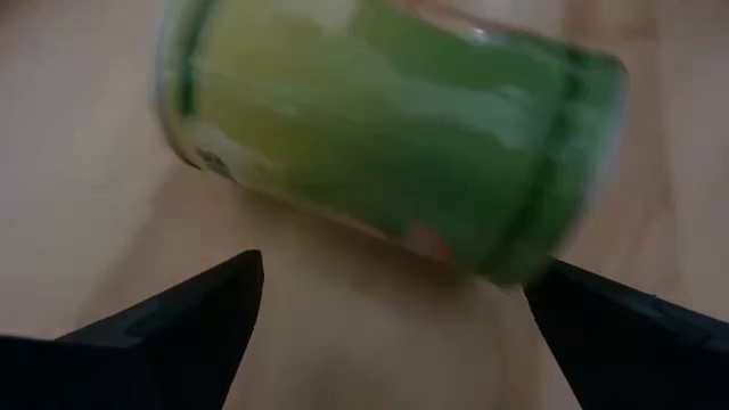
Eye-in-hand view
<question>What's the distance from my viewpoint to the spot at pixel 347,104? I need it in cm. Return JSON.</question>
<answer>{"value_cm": 8.7}</answer>
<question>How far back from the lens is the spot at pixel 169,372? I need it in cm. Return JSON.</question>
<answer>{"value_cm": 6.2}</answer>
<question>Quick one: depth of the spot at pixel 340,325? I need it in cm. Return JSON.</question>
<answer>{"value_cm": 11.8}</answer>
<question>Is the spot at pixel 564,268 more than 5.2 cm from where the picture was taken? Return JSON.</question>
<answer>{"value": true}</answer>
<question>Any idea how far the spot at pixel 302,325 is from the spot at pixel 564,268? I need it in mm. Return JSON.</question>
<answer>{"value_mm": 78}</answer>
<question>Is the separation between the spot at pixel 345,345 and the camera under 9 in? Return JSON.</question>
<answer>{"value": true}</answer>
